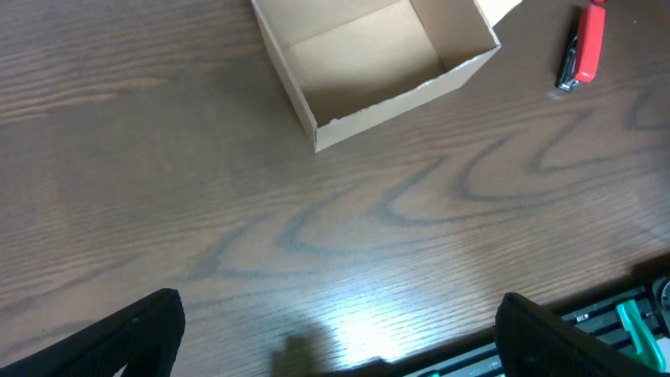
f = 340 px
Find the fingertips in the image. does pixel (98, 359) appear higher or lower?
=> lower
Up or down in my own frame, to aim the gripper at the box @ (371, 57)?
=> up
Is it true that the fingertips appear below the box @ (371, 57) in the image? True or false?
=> true
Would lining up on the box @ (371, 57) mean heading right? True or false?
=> true
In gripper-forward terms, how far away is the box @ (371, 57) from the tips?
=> 0.366 meters
